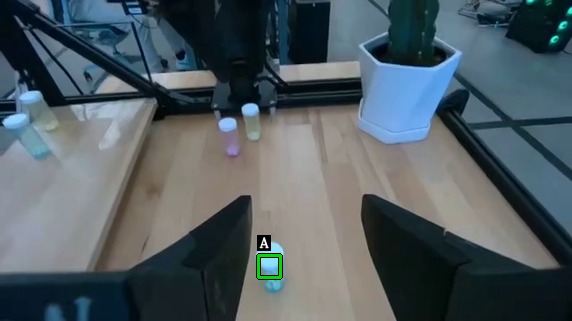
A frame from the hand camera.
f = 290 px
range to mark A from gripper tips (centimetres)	18
